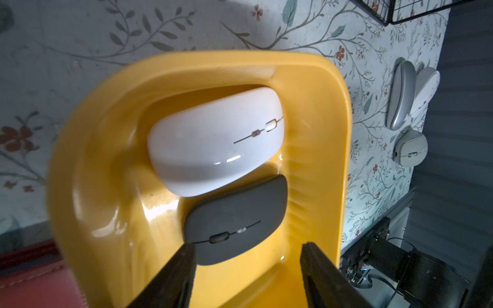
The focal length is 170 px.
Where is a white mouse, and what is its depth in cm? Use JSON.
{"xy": [209, 143], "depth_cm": 11.1}
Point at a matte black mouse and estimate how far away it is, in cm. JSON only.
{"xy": [230, 221], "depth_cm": 13.3}
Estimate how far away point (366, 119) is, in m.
0.28
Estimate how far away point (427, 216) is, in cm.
52.9
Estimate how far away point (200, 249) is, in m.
0.13
